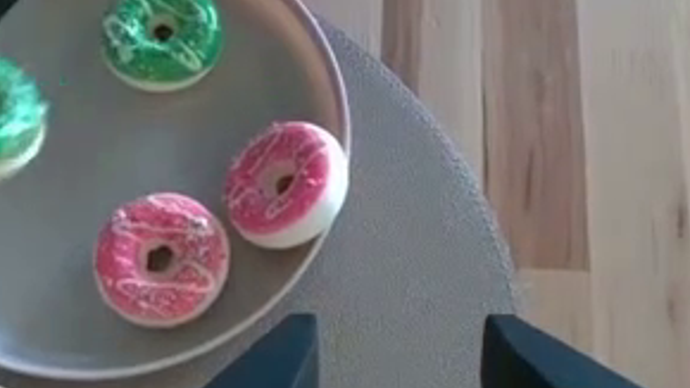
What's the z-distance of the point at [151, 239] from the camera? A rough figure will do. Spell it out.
twenty-eight centimetres
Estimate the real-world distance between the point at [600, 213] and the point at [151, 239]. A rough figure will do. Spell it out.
eighteen centimetres
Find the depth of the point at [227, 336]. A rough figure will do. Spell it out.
twenty-eight centimetres
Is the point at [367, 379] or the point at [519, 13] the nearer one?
the point at [367, 379]
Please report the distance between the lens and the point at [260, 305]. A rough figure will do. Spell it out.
twenty-nine centimetres
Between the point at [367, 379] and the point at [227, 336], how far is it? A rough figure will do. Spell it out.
five centimetres
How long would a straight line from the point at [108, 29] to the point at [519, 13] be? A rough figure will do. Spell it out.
eighteen centimetres
